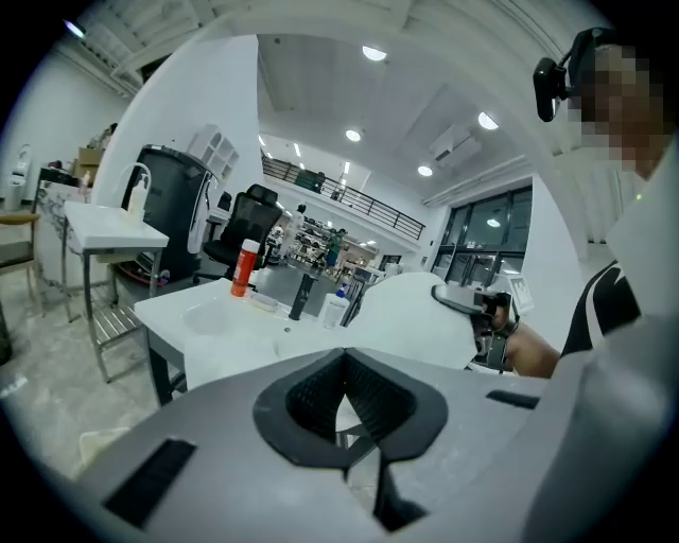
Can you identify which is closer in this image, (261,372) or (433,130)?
(261,372)

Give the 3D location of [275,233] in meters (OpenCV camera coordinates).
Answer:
(-2.577, -1.347, 5.868)

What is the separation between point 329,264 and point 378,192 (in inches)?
147.46

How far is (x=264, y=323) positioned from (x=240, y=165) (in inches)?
153.11

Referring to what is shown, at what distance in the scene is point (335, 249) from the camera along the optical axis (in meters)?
5.459

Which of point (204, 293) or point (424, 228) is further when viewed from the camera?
point (424, 228)

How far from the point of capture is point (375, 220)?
20.286 ft

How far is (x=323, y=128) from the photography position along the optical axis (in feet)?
16.347

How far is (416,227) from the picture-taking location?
6.561 metres

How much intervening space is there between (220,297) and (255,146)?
14.009 ft

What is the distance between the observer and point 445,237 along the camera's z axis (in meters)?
5.659

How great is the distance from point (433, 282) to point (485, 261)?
5193 mm

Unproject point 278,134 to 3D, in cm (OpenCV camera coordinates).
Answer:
(-257.8, -547.5, 513.5)

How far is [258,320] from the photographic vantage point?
0.489 metres

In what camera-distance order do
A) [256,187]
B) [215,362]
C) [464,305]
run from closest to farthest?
[464,305] → [215,362] → [256,187]

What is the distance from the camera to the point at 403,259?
23.500 ft

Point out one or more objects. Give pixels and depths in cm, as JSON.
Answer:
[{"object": "lifted towel", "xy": [408, 317], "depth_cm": 20.9}]

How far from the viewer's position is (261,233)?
5.247ft
